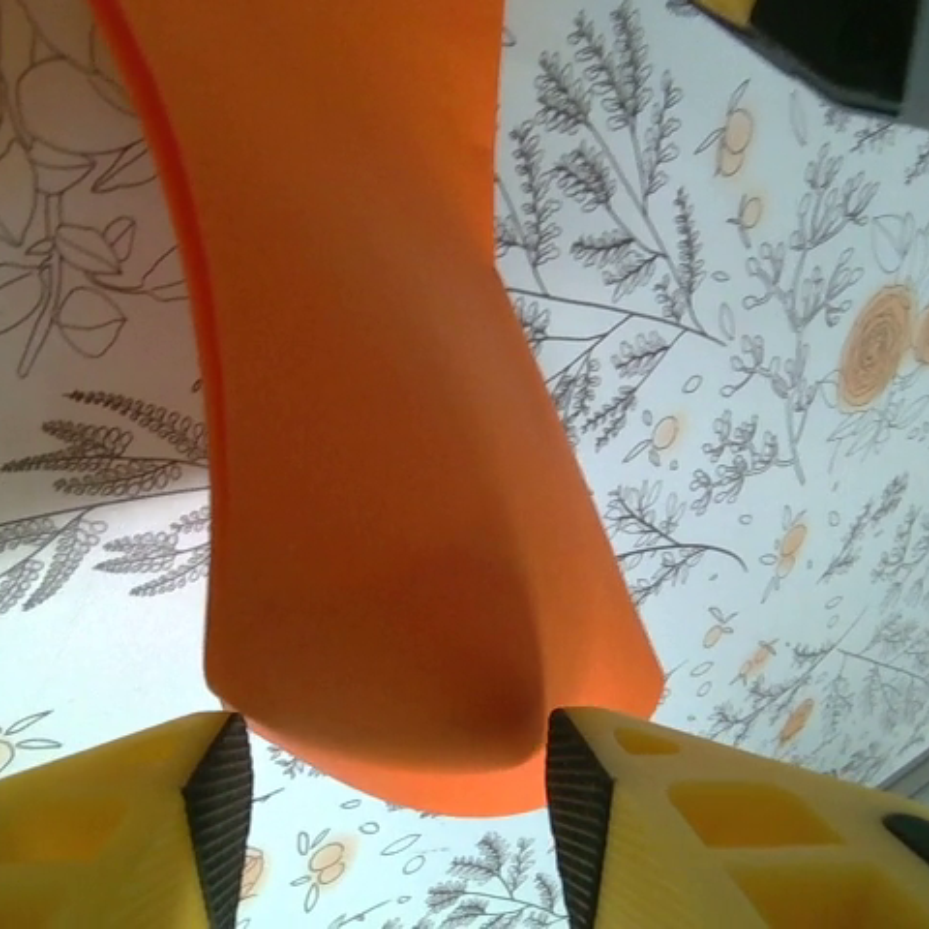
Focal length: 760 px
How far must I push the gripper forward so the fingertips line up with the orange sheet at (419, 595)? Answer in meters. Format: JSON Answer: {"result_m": 0.015}
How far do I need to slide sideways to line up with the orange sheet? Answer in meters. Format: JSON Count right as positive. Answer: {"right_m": 0.003}
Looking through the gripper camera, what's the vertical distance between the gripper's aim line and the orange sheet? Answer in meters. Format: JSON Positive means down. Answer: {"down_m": -0.011}
